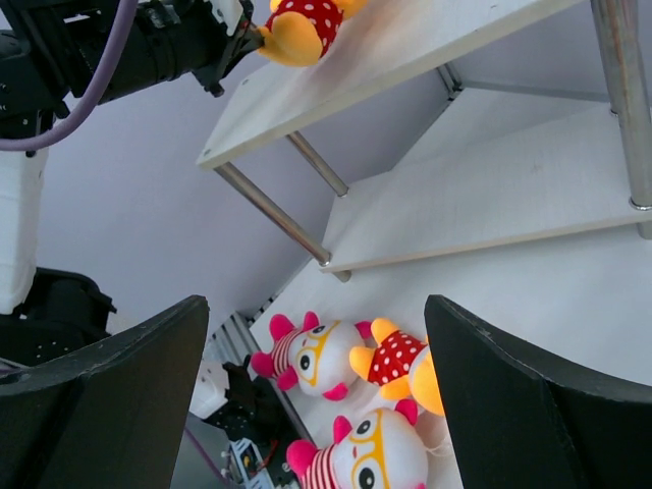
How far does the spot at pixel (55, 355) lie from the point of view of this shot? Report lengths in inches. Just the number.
15.6
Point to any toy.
(301, 25)
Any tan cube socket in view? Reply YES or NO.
NO.
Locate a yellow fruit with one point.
Not found.
